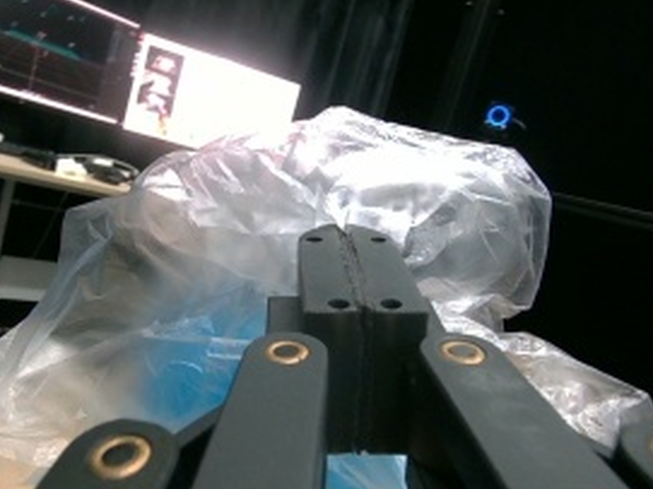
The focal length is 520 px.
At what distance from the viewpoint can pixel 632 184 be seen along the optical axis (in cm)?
125.2

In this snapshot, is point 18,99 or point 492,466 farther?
point 18,99

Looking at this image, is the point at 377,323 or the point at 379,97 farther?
the point at 379,97

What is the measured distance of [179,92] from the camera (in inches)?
70.69

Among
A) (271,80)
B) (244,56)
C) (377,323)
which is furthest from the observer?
(244,56)

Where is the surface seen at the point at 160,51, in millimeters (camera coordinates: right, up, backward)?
(-570, 660, -1748)

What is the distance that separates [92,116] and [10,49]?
300 millimetres

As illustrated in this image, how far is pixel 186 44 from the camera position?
178.1 centimetres

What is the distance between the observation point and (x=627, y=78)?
1.302 metres

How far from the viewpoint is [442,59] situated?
67.46 inches

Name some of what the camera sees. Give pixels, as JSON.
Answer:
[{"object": "bag", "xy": [261, 251]}]

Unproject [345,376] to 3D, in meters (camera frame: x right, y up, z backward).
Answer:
(0.003, -0.021, -0.083)

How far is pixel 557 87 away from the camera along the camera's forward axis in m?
1.456

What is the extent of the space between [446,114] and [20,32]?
132.8 cm

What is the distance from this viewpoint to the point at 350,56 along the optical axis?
2.545m

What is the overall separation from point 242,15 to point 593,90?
1402 millimetres

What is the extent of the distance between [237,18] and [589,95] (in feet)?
4.587

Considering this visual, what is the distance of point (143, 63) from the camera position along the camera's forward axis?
1.733 m
